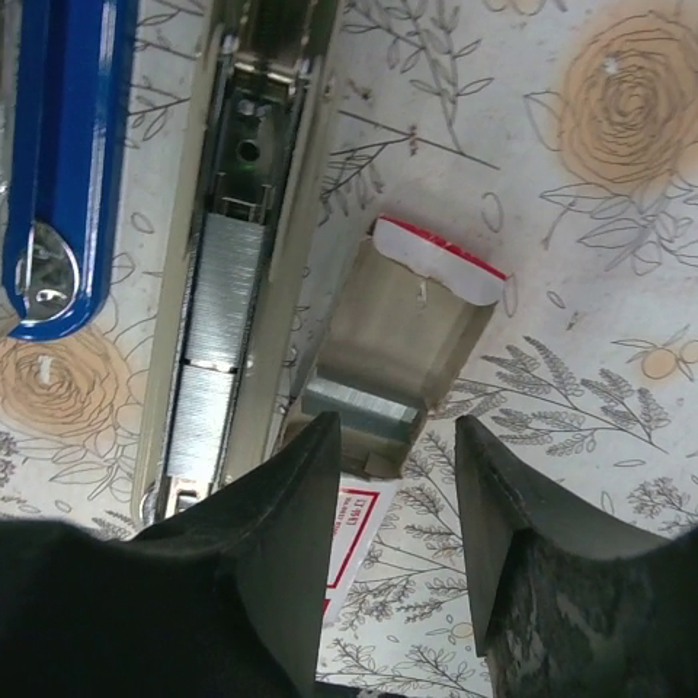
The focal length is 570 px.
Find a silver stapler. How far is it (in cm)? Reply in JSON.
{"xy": [301, 146], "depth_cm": 11.3}
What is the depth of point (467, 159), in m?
0.144
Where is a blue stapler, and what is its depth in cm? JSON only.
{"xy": [67, 146], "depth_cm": 12.4}
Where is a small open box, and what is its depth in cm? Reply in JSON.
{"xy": [402, 313], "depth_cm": 15.7}
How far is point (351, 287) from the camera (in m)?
0.152
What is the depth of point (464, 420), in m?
0.134
